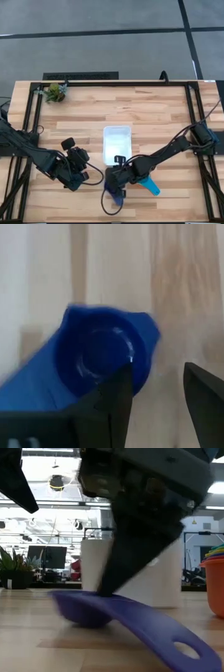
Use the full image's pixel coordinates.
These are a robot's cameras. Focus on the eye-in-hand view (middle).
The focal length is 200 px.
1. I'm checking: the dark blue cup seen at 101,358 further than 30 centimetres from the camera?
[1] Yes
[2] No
[2]
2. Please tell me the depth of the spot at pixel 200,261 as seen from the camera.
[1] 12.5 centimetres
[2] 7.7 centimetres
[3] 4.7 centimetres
[1]
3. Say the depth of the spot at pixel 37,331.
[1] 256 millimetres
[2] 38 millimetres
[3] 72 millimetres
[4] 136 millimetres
[4]
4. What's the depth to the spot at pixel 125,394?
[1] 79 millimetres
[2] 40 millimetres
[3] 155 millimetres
[1]
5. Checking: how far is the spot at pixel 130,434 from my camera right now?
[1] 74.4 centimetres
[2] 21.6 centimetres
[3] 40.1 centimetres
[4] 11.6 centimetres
[4]
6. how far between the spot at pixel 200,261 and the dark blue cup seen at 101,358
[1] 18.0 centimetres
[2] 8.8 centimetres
[2]
